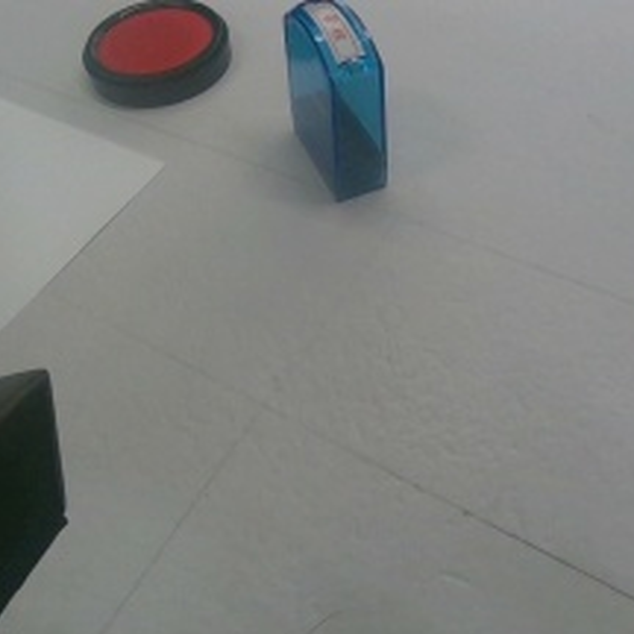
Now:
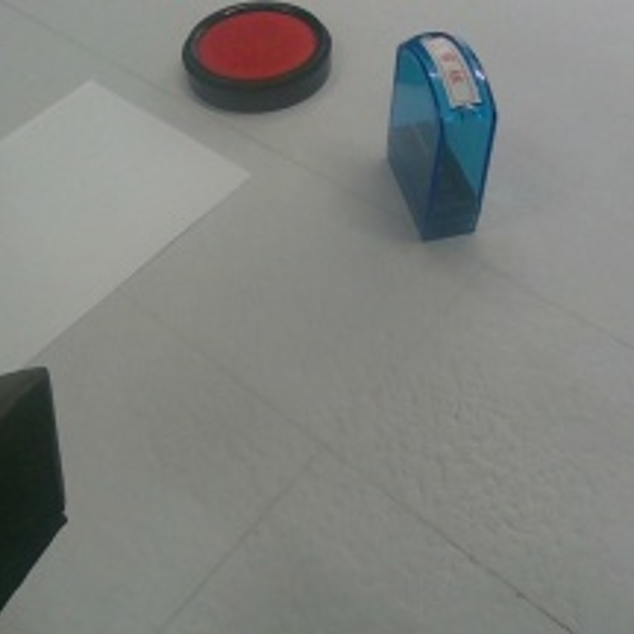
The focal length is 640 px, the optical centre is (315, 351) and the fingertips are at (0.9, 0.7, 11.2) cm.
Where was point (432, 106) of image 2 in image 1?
[321, 67]
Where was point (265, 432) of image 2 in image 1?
[205, 402]
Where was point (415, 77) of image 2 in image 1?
[303, 44]
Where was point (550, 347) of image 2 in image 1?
[470, 282]
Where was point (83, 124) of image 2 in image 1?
out of view
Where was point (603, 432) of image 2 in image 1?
[528, 352]
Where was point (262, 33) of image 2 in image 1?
[159, 29]
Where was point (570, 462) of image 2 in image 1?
[501, 383]
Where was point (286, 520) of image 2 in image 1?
[234, 480]
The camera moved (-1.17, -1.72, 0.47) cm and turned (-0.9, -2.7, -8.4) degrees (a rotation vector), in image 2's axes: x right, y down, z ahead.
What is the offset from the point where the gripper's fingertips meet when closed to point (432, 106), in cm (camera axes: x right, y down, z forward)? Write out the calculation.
In image 1: (321, 67)
Lens distortion: small
Corrected for the turn = (321, 67) rotated by (0.9, 2.7, 8.4) degrees = (394, 60)
Disparity in y = 60 - 106 = -46 px
Pixels from centre = 60 - 351 = -291 px
Depth = (focal length * move down - pixels from centre * move ahead) / disparity = (640 * (-1.72) - (-291) * 0.47) / (-46) = (-1100.8 - (-136.77)) / (-46) = -964.03 / (-46) = 21.0 cm
Right of the camera = (x - centre x) * depth / focal length = (432 - 315) * 21.0 / 640 = 3.8 cm
Down from the camera = (y - centre y) * depth / focal length = (106 - 351) * 21.0 / 640 = -8.0 cm
From the fingertips = (right, down, depth) - fingertips = (3.8, -8.0, 21.0) - (0.9, 0.7, 11.2) = (2.9, -8.7, 9.8) cm
If I closed now, would that point be between the fingertips? no
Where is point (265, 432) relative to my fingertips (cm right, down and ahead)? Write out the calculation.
In image 1: (205, 402)
Lens distortion: small
Corrected for the turn = (205, 402) rotated by (0.9, 2.7, 8.4) degrees = (230, 377)
Disparity in y = 377 - 432 = -55 px
Pixels from centre = 377 - 351 = 26 px
Depth = (focal length * move down - pixels from centre * move ahead) / disparity = (640 * (-1.72) - 26 * 0.47) / (-55) = (-1100.8 - 12.22) / (-55) = -1113.02 / (-55) = 20.2 cm
Right of the camera = (x - centre x) * depth / focal length = (265 - 315) * 20.2 / 640 = -1.6 cm
Down from the camera = (y - centre y) * depth / focal length = (432 - 351) * 20.2 / 640 = 2.6 cm
From the fingertips = (right, down, depth) - fingertips = (-1.6, 2.6, 20.2) - (0.9, 0.7, 11.2) = (-2.5, 1.9, 9.0) cm
If I closed now, would that point be between the fingertips? no
